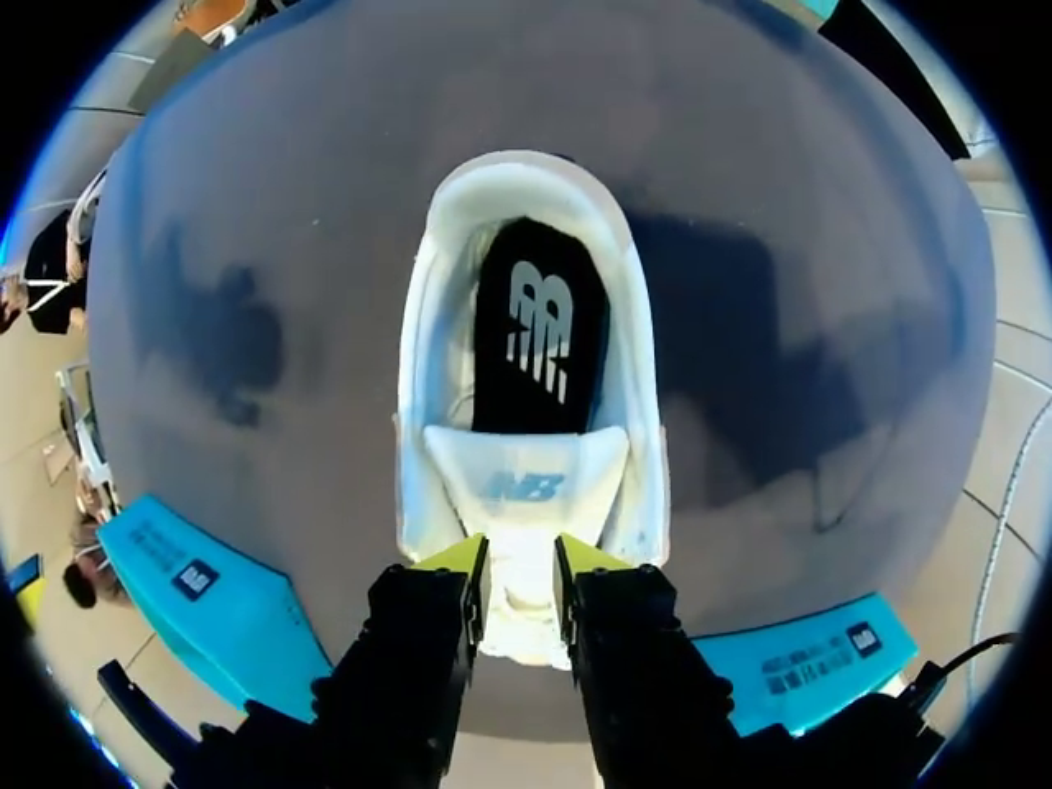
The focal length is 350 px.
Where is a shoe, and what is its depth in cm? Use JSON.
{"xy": [498, 313], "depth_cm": 14.8}
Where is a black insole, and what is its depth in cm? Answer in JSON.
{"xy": [543, 308], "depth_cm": 14.1}
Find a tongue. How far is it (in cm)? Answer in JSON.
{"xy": [516, 489], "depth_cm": 10.6}
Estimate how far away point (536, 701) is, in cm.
30.0
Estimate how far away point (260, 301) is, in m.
0.197
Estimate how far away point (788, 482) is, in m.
0.203
